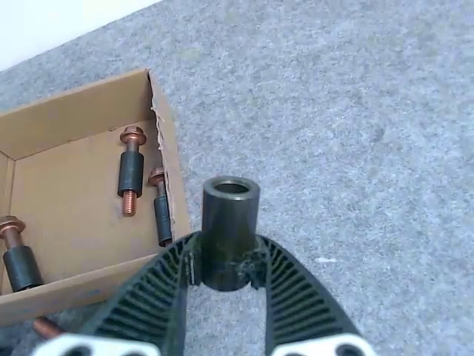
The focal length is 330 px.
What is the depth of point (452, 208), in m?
0.220
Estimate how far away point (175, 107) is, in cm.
30.2
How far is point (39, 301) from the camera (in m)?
0.200
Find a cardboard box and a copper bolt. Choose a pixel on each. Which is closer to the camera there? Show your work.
Cardboard box: pixel (61, 147), depth ≈ 30.1 cm
Copper bolt: pixel (45, 328), depth ≈ 22.5 cm
Comparison: 22.5 < 30.1
Closer: copper bolt
